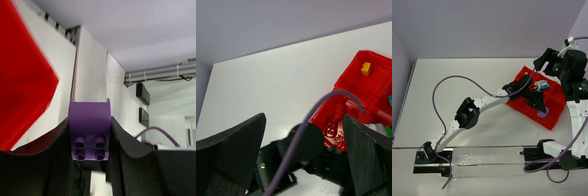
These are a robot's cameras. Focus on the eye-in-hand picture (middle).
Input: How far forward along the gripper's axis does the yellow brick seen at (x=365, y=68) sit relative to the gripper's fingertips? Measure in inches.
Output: 12.6 in
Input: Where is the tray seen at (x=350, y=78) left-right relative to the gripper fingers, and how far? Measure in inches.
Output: 5.4 in to the right
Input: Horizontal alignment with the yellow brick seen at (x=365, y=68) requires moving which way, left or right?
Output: Right
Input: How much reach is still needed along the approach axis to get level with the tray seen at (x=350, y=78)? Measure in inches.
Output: 11.7 in
